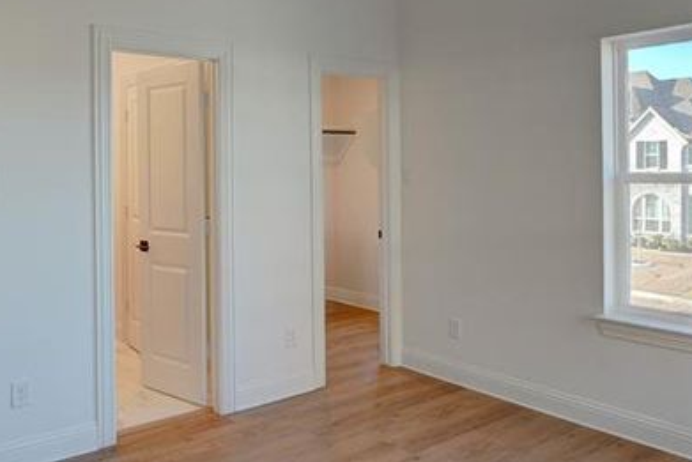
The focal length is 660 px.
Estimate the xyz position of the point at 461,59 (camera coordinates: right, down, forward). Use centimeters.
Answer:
(75, -115, 430)

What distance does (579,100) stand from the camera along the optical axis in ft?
12.1

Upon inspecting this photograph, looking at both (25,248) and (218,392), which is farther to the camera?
(218,392)

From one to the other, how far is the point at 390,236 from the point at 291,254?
871mm

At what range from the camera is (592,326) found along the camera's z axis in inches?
148

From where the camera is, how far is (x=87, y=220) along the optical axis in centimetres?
336

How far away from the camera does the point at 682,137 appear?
3.42 metres

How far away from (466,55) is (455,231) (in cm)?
116

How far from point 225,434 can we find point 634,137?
2756mm

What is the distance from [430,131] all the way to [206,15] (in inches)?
67.8

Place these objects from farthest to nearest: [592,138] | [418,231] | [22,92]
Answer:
[418,231]
[592,138]
[22,92]

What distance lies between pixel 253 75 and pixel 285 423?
80.9 inches

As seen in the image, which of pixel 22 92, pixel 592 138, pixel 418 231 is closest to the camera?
pixel 22 92

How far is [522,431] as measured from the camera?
149 inches

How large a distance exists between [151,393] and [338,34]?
266 centimetres

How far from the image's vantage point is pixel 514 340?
13.7 feet

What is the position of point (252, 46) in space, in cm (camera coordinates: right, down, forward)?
(-58, -113, 392)

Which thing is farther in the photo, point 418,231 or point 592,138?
point 418,231

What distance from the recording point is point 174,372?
427 cm

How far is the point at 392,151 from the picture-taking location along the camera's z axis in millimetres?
4745

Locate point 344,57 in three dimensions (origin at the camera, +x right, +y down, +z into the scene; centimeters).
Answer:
(-2, -119, 440)

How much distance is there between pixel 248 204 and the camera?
400cm

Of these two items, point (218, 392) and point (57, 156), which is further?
point (218, 392)
